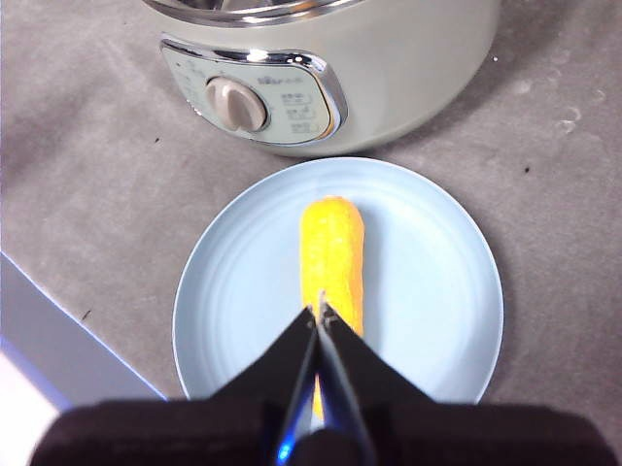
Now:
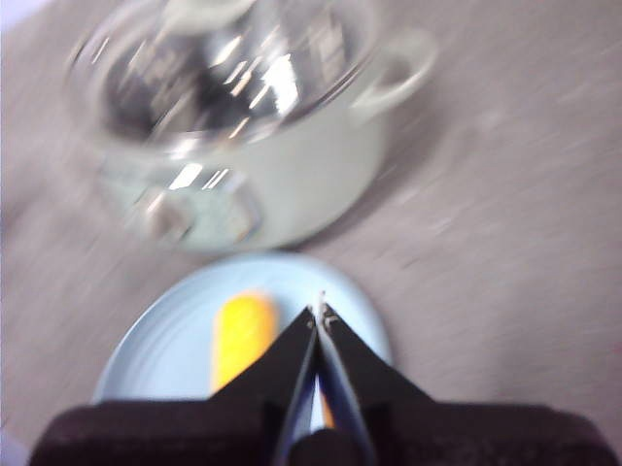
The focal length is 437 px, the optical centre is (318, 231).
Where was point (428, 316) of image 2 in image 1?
[547, 234]
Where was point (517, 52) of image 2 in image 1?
out of view
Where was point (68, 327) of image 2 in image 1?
[140, 226]
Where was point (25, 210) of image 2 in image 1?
[88, 99]
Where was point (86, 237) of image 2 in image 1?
[151, 130]
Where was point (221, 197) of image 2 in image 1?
[300, 82]
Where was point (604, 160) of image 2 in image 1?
out of view
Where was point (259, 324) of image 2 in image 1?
[346, 235]
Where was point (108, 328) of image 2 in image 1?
[180, 229]
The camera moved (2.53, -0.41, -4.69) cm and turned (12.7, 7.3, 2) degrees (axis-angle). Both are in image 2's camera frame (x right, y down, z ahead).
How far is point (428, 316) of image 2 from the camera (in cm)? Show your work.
Same point in image 1: (547, 234)
Lens distortion: small
Without the rotation = (547, 234) rotated by (-12.7, -7.3, -2) degrees = (486, 323)
Parallax in x = 486 − 428 = 58 px
Pixels from centre = 486 − 318 = 168 px
Depth = (focal length × move right − pixels from centre × move ahead) / parallax = (437 × 2.53 − 168 × (-4.69)) / 58 = (1105.61 − (-787.92)) / 58 = 1893.53 / 58 = 32.6 cm
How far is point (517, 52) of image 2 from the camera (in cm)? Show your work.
Same point in image 1: out of view, so can't triangulate
Estimated depth ≈ 50.4 cm
